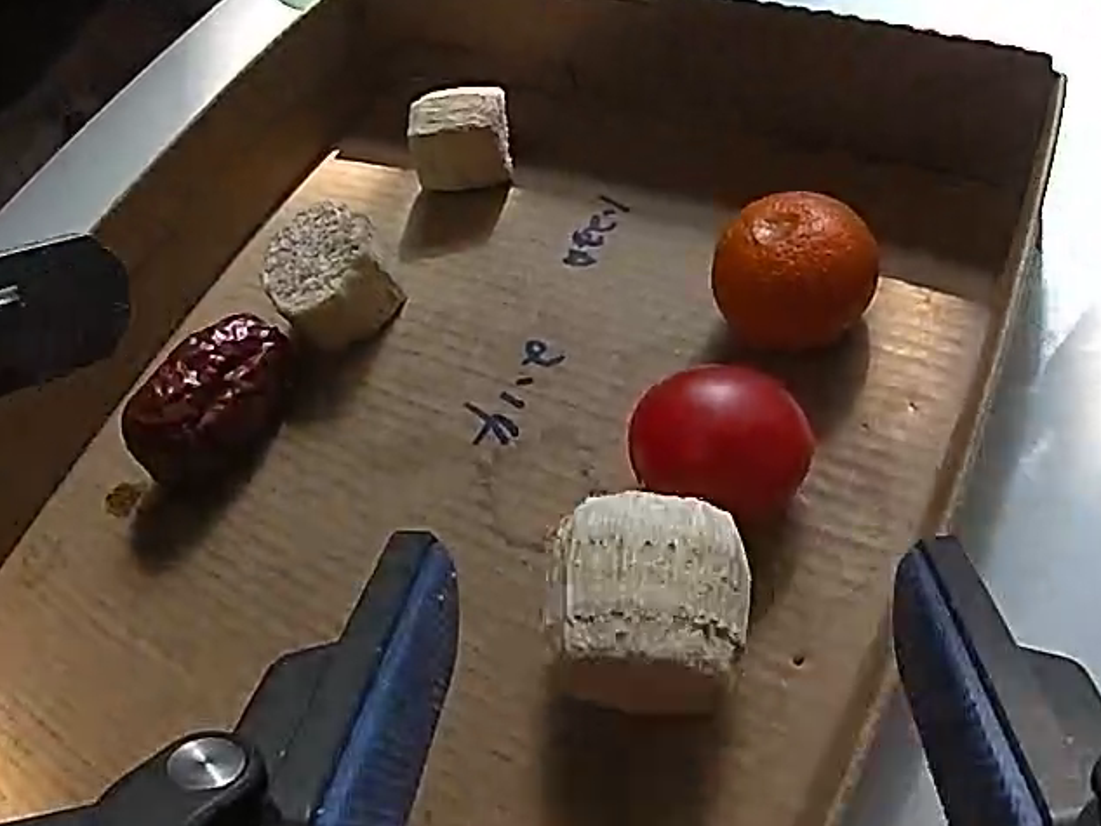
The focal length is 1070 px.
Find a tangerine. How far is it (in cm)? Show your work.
Pixel: (795, 259)
Edge pixels: (712, 271), (879, 271)
Size in pixels = 879 − 712 = 167 px
Physical size ≈ 3.3 cm
Distance from the camera = focal length × physical size ÷ size in pixels = 1070 × 3.3 ÷ 167 = 21.1 cm
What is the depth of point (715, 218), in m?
0.25
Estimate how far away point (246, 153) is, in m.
0.28
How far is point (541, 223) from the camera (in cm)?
25.9
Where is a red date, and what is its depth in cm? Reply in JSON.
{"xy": [216, 393], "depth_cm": 21.8}
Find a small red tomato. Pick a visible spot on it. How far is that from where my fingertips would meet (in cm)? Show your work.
Where the fingertips would meet: at (678, 573), depth ≈ 12.9 cm
Small red tomato: at (719, 432), depth ≈ 18.2 cm
Ahead = object depth − fingertip depth = 18.2 − 12.9 = 5.3 cm
Right of the fingertips ≈ 0.7 cm
Down from the fingertips ≈ -1.0 cm
Total distance = √(ahead² + right² + down²) = √(5.3² + 0.7² + (-1.0)²) = 5.4 cm
